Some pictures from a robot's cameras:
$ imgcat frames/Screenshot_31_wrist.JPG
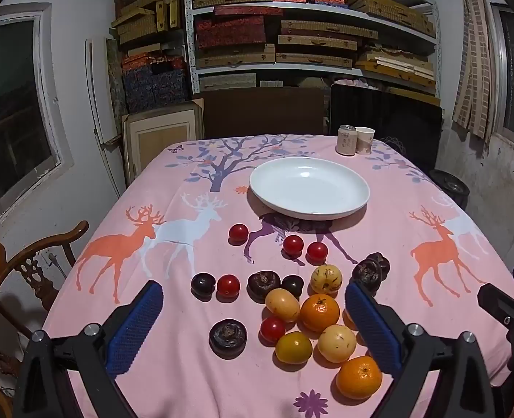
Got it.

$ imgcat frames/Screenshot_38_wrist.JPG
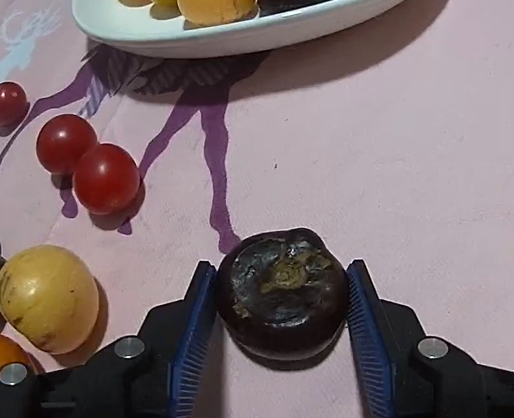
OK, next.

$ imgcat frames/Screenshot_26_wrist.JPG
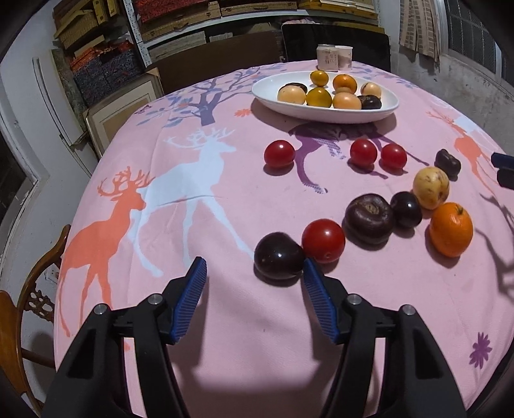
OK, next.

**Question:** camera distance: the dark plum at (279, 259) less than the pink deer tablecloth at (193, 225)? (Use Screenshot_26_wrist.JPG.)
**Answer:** yes

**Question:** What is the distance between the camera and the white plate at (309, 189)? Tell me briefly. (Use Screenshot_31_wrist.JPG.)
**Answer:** Close to 486 mm.

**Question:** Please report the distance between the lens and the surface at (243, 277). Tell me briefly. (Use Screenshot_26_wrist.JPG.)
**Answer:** 129 mm, roughly.

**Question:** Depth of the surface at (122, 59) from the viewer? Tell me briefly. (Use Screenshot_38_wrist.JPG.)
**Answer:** Somewhere near 228 mm.

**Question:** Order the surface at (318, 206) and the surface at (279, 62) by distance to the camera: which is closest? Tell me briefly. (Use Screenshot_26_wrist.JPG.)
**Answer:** Going with the surface at (318, 206).

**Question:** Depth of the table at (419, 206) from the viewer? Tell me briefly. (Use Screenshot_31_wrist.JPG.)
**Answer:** 420 mm.

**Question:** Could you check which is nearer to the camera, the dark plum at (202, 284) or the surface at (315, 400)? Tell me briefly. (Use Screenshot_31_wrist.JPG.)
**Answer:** It looks like the surface at (315, 400) is nearer.

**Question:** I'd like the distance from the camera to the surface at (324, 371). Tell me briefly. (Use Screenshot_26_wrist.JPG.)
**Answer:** The depth is 80 mm.

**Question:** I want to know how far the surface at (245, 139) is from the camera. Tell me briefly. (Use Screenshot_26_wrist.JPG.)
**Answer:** Around 247 mm.

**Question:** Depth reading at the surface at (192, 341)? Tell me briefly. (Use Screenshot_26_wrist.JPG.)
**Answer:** Estimated at 104 mm.

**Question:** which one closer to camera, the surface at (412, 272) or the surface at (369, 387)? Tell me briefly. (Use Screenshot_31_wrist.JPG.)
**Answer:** The surface at (369, 387) is closer.

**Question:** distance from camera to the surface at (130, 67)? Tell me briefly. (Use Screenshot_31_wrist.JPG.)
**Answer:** The camera is 1279 mm from the surface at (130, 67).

